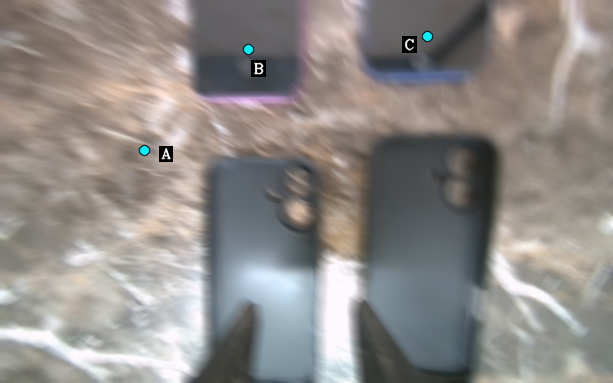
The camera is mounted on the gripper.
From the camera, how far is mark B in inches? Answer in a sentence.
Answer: Mark B sits about 5.1 inches away.
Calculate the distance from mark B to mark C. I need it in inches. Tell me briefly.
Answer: approx 4.2 inches
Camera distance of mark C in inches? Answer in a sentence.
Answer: It's about 4.9 inches away.
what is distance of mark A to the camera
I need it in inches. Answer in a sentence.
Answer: Mark A sits about 5.6 inches away.
